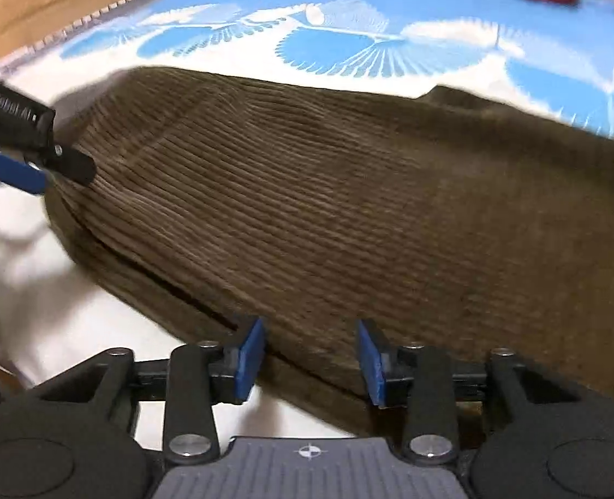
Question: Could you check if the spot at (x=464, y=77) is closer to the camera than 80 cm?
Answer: yes

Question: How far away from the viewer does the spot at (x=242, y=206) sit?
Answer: 24.5 cm

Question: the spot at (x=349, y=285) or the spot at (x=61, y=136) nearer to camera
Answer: the spot at (x=349, y=285)

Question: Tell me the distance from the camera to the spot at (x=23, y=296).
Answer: 23.0 cm

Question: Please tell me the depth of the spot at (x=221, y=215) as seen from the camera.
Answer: 24.1 cm

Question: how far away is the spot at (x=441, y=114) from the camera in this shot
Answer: 27.8 cm

